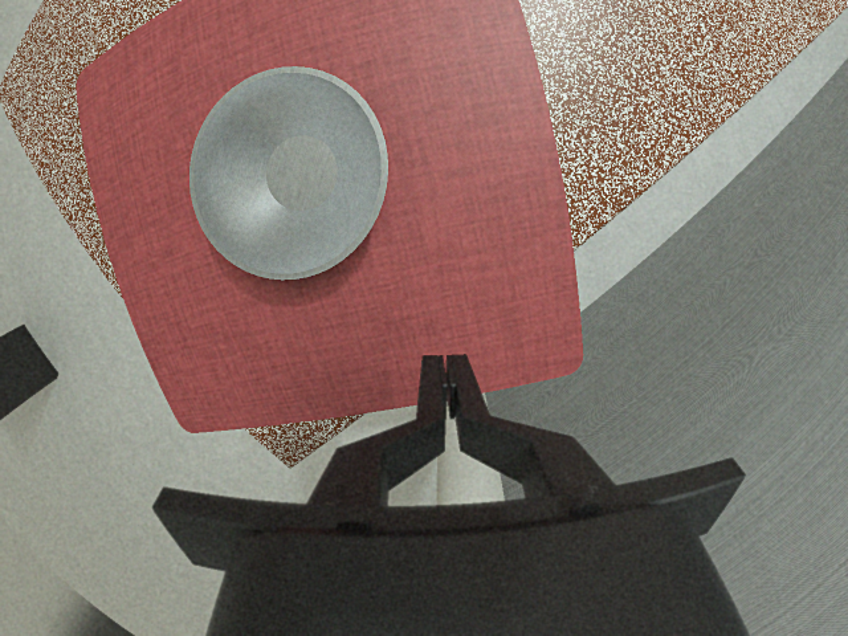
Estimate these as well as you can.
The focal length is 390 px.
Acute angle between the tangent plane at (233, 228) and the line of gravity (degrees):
40
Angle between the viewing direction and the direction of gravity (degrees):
20
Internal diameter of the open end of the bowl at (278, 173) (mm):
113
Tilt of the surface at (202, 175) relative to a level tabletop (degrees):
61
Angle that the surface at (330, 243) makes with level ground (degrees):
51
